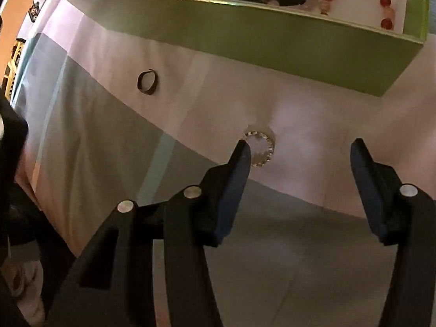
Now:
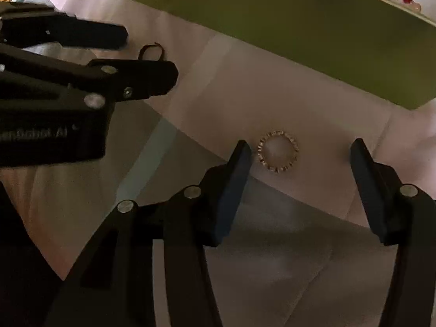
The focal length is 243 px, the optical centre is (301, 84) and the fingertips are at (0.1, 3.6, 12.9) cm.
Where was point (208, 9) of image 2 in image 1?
[187, 36]
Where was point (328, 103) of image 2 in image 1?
[297, 101]
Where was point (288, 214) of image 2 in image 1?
[275, 205]
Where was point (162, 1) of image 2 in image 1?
[149, 33]
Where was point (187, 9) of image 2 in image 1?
[167, 38]
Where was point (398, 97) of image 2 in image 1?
[364, 86]
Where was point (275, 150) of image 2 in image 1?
[254, 148]
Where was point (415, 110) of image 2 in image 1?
[383, 96]
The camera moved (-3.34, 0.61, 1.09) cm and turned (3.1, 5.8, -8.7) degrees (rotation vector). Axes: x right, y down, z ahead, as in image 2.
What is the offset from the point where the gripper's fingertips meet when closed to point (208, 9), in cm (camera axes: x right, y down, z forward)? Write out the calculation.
Match in image 1: (187, 36)
Lens distortion: too large to triangulate
Depth ≈ 12.4 cm
Right of the camera ≈ -5.2 cm
Down from the camera ≈ -4.2 cm
From the fingertips = (right, down, depth) - fingertips = (-5.2, -4.2, 12.4) - (0.1, 3.6, 12.9) = (-5.3, -7.8, -0.5) cm
Between the fingers? no
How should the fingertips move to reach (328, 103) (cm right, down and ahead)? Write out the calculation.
Match in image 1: (297, 101)
Lens distortion: small
Corrected for the turn = (297, 101) rotated by (-3.1, -5.8, 8.7) degrees = (269, 112)
Parallax in x = 269 - 328 = -59 px
Pixels from centre = 269 - 301 = -32 px
Depth = (focal length · move right - pixels from centre · move ahead) / parallax = (243 · (-3.34) - (-32) · 1.09) / (-59) = (-811.62 - (-34.88)) / (-59) = -776.74 / (-59) = 13.2 cm
Right of the camera = (x - centre x) · depth / focal length = (328 - 301) · 13.2 / 243 = 1.5 cm
Down from the camera = (y - centre y) · depth / focal length = (103 - 84) · 13.2 / 243 = 1.0 cm
From the fingertips = (right, down, depth) - fingertips = (1.5, 1.0, 13.2) - (0.1, 3.6, 12.9) = (1.4, -2.6, 0.3) cm
Between the fingers? no
